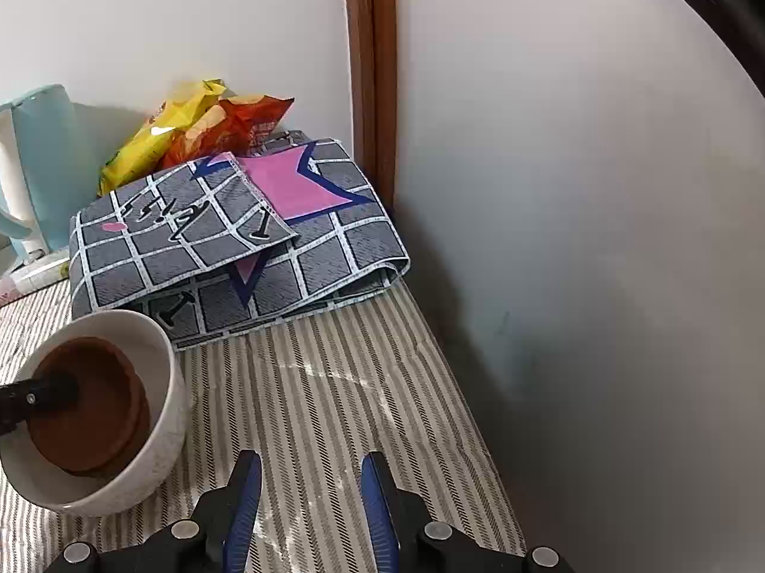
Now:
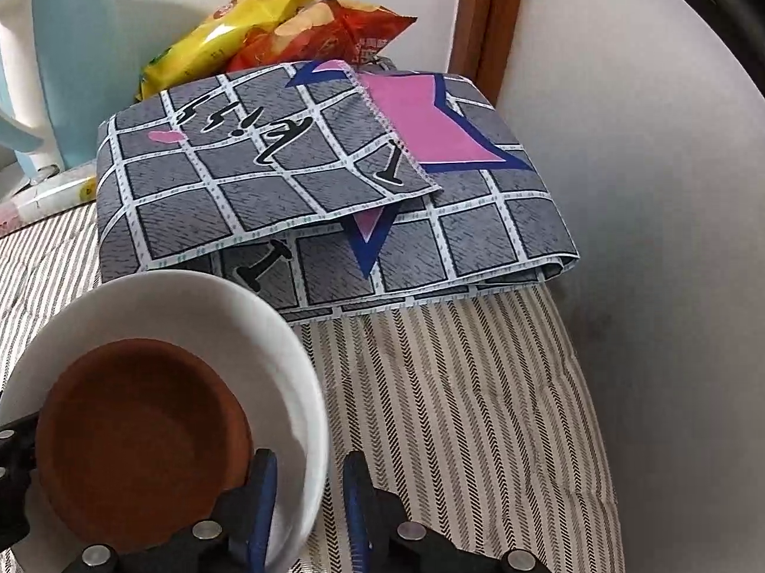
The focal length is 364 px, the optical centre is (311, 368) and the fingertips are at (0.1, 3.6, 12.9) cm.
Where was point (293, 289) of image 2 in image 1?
[195, 322]
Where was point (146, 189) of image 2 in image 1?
[98, 265]
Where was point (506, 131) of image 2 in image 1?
[357, 176]
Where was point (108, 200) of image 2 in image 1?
[76, 275]
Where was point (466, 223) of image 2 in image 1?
[316, 255]
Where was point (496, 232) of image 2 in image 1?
[336, 256]
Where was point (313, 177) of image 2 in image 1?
[205, 244]
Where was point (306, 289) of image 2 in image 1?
[204, 321]
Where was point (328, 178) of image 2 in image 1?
[216, 243]
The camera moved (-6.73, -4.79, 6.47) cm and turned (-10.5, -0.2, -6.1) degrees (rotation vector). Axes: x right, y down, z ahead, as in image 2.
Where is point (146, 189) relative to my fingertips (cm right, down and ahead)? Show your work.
In image 1: (98, 265)
Lens distortion: too large to triangulate
Estimated depth ~ 14.2 cm
Right of the camera ~ -7.7 cm
Down from the camera ~ -8.3 cm
Offset = (right, down, depth) - fingertips = (-7.7, -8.3, 14.2) - (0.1, 3.6, 12.9) = (-7.8, -11.9, 1.3) cm
Between the fingers? no
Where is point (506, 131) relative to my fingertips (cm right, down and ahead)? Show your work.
In image 1: (357, 176)
Lens distortion: too large to triangulate
Estimated depth ~ 17.4 cm
Right of the camera ~ 12.7 cm
Down from the camera ~ -15.4 cm
Offset = (right, down, depth) - fingertips = (12.7, -15.4, 17.4) - (0.1, 3.6, 12.9) = (12.6, -19.0, 4.5) cm
Between the fingers? no
